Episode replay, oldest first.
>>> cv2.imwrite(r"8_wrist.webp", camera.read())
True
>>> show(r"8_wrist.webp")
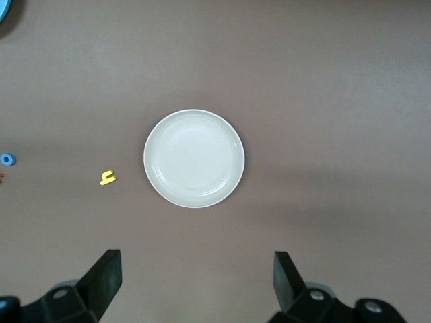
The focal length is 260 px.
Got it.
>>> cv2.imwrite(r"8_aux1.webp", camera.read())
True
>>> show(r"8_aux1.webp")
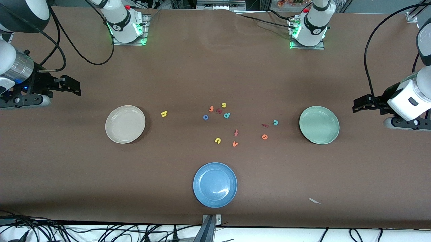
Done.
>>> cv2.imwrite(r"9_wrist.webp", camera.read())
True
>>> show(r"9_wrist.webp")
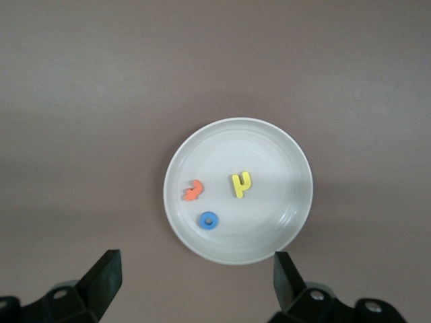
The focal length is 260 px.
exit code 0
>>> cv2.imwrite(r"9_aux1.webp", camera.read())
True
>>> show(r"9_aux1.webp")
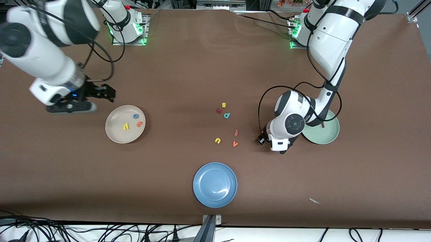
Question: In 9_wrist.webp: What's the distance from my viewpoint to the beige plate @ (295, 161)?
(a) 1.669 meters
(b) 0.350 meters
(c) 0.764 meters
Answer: b

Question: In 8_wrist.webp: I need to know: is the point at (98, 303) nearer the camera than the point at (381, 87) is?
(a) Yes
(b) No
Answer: a

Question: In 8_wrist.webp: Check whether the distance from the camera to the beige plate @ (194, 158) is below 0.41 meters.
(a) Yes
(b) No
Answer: b

